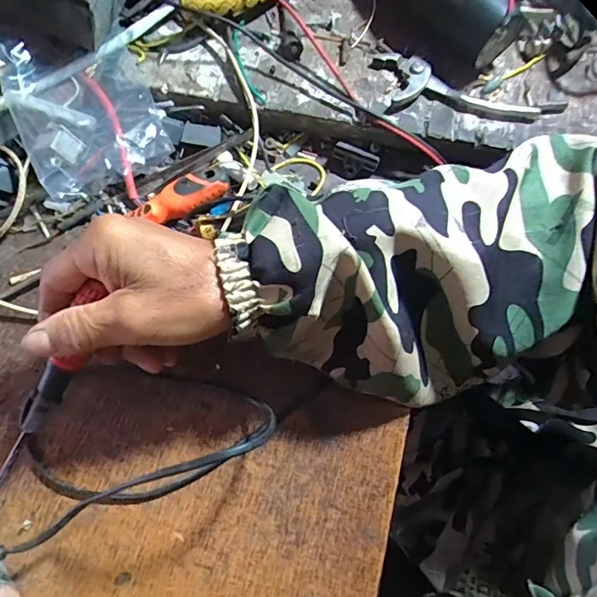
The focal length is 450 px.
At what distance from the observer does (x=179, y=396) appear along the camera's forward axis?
1.029 ft

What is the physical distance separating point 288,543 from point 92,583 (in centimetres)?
12.2

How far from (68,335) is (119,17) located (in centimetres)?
30.0

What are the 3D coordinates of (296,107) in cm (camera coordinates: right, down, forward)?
(-0.1, -14.9, 35.5)

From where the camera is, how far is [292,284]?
0.772ft

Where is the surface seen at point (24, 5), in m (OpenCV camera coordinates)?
(-0.208, -0.222, 0.344)

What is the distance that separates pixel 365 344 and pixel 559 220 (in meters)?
0.147

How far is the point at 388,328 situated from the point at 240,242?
95 millimetres

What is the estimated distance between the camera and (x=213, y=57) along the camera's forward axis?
37.3 cm

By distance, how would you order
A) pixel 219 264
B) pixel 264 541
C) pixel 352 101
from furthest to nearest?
1. pixel 352 101
2. pixel 264 541
3. pixel 219 264

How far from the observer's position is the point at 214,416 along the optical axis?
1.017ft

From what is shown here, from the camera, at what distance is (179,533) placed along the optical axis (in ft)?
0.947

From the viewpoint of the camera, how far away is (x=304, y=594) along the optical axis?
0.279m

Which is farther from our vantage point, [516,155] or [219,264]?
[516,155]

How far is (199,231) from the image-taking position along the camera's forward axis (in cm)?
33.1

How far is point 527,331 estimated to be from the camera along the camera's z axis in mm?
286

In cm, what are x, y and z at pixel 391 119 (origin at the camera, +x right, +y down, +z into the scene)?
(7.2, -13.9, 35.2)

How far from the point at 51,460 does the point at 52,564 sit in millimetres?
62

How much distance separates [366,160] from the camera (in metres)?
0.359

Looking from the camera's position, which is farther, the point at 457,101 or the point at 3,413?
the point at 457,101

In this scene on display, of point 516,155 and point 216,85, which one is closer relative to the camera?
point 516,155

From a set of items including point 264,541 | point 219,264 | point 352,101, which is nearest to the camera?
point 219,264

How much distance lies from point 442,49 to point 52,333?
1.170ft
